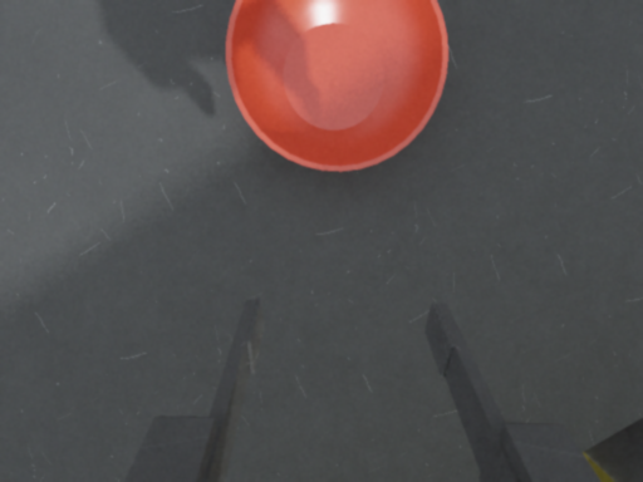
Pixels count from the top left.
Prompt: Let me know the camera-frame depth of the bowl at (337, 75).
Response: 22.7 cm

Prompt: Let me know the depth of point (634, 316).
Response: 26.5 cm

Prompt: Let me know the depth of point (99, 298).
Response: 24.6 cm

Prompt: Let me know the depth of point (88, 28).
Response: 22.0 cm

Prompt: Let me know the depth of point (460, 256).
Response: 25.2 cm

